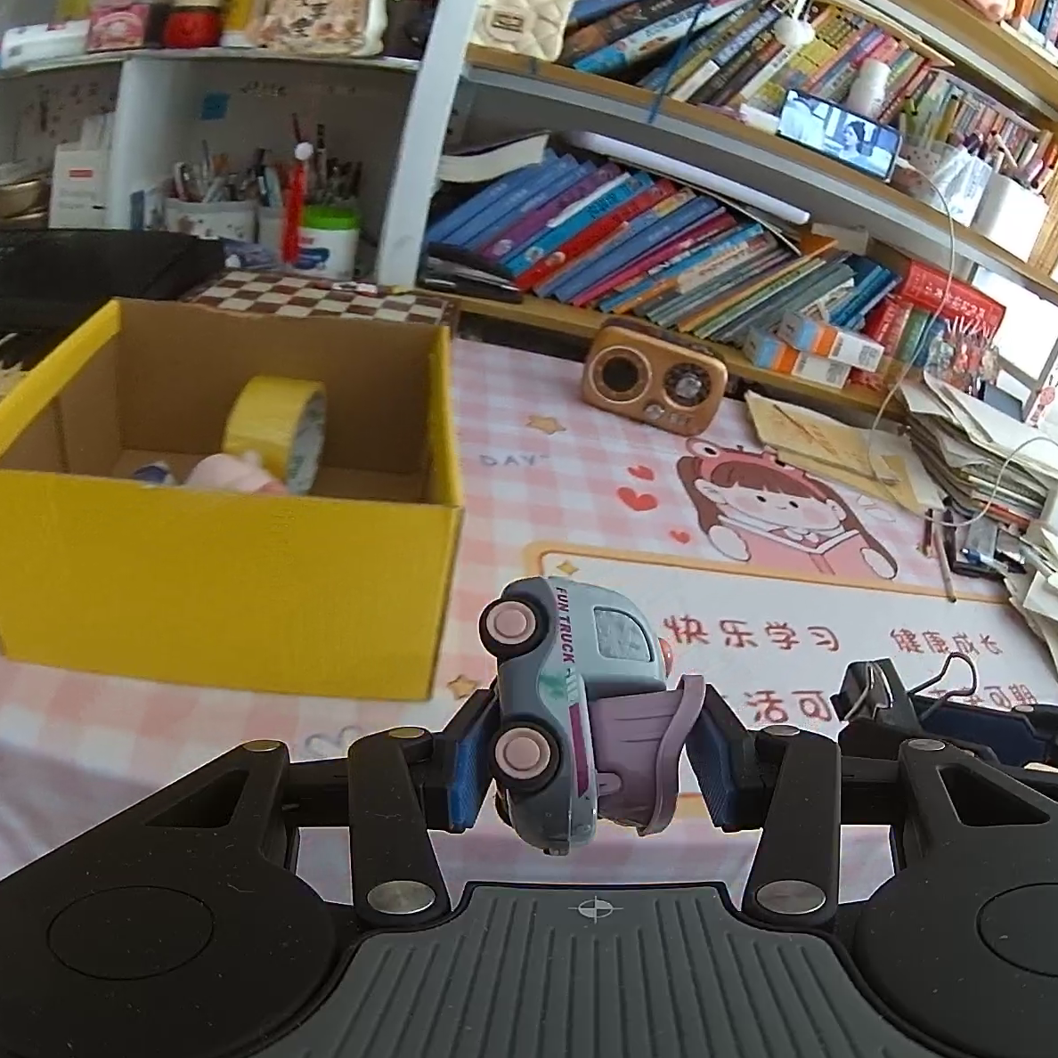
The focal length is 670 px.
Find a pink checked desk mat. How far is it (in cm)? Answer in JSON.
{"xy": [776, 498], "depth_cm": 61.4}
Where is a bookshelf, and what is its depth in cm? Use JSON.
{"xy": [687, 248], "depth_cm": 77.7}
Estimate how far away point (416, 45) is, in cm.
57.3
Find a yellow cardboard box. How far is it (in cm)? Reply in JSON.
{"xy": [223, 587], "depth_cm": 24.2}
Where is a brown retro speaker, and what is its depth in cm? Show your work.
Pixel: (655, 378)
Endpoints: (586, 353), (718, 408)
Size in pixels = sqrt((718 - 586)^2 + (408 - 353)^2) = 143 px
True size: about 14.0 cm
Depth = focal length * true size / size in pixels = 670 * 14.0 / 143 = 65.6 cm
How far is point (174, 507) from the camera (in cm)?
21.4
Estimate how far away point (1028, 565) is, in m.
0.61
